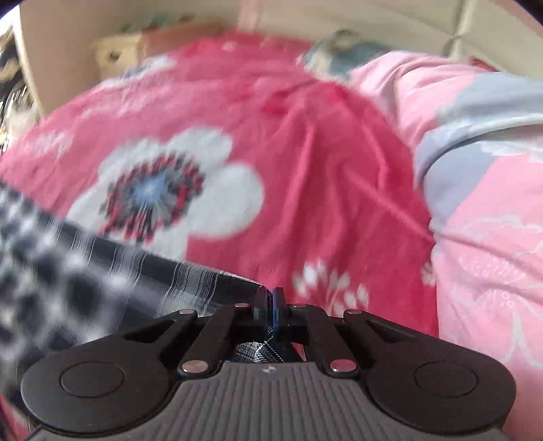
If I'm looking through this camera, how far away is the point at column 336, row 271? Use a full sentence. The depth at the point at column 336, row 271 is 21.2 cm.
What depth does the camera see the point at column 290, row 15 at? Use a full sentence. In camera coordinates, the point at column 290, row 15 has a depth of 58.2 cm.
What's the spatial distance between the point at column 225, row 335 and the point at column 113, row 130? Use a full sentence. A string stretched from the point at column 225, row 335 to the point at column 113, row 130 would measure 40.2 cm.
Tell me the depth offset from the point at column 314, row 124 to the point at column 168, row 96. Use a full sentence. Depth-wise, the point at column 168, row 96 exceeds the point at column 314, row 124 by 5.4 cm.
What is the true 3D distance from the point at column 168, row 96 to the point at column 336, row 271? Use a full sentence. The direct distance between the point at column 168, row 96 and the point at column 336, row 271 works out to 41.6 cm.
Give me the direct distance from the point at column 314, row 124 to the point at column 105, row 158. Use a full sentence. The real-world distance between the point at column 314, row 124 and the point at column 105, row 158 is approximately 30.3 cm.
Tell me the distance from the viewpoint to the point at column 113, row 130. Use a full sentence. Looking through the camera, the point at column 113, row 130 is about 32.8 cm away.
